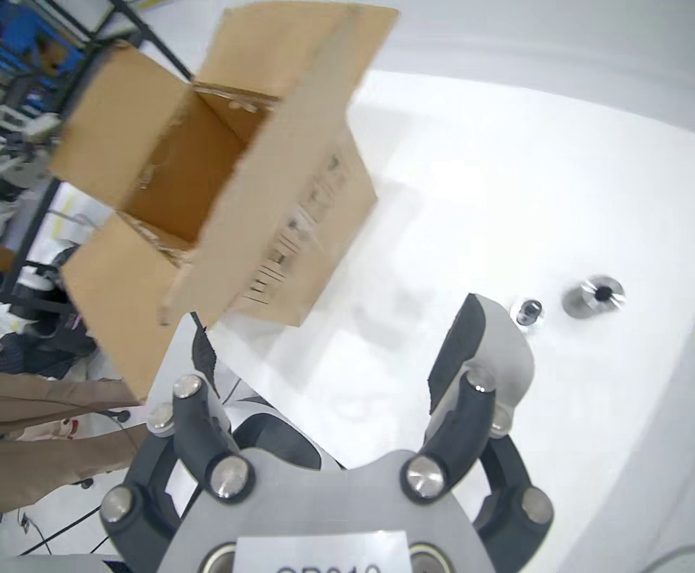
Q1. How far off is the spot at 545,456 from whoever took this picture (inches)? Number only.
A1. 10.6

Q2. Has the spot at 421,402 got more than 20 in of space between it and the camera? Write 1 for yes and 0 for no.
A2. 0

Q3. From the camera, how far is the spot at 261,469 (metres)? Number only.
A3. 0.060

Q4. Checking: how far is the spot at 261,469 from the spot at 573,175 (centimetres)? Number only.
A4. 44.7

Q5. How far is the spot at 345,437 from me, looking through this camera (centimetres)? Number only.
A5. 34.8

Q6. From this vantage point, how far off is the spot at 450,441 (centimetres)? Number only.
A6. 6.4

